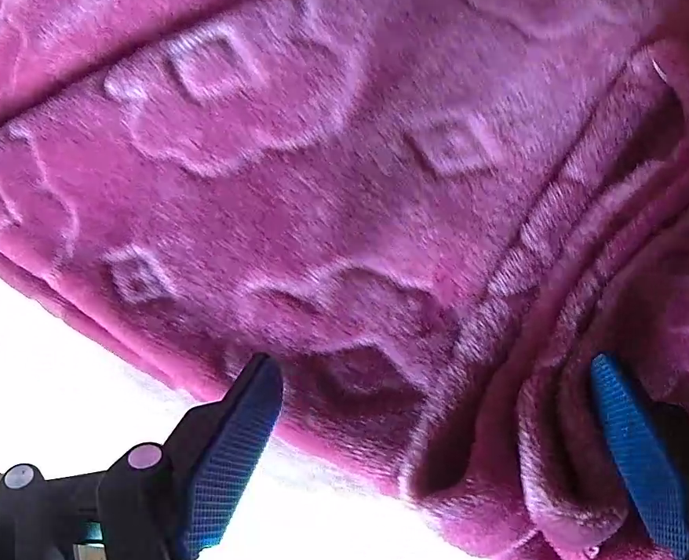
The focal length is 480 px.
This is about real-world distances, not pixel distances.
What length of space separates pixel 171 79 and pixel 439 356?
143 mm

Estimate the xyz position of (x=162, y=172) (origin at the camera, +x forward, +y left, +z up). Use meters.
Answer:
(0.172, 0.070, 0.038)

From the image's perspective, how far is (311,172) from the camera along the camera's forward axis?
0.158 meters

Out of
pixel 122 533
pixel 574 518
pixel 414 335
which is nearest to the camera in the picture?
pixel 122 533

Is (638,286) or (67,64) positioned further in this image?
(67,64)

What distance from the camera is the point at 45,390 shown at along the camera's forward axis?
189mm

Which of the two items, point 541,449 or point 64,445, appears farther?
point 64,445

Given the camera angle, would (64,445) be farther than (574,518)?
Yes

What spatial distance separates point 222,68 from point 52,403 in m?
0.163

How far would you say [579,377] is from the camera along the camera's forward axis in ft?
0.417

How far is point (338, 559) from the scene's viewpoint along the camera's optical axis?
0.587 feet

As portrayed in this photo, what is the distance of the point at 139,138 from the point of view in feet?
0.570

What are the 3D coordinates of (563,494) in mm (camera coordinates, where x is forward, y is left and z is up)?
(113, -56, -60)

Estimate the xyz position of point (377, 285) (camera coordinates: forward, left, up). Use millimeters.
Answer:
(161, -11, -2)

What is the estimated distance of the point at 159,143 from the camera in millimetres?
172

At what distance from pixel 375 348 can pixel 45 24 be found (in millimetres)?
214

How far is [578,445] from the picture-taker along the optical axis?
0.119 meters

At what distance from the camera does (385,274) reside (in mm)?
161

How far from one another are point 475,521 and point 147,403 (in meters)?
0.129

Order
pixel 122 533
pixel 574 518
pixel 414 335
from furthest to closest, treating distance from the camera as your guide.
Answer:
pixel 414 335 > pixel 574 518 > pixel 122 533

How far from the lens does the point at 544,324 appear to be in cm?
13.9

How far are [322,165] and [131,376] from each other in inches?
4.45
